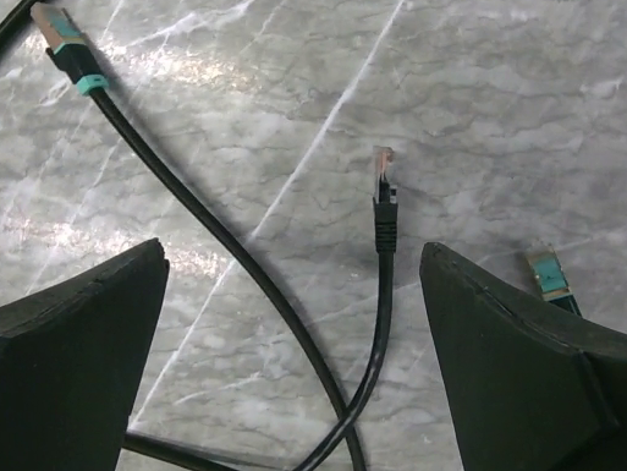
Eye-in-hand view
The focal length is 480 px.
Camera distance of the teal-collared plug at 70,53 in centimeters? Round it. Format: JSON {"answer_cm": 20}
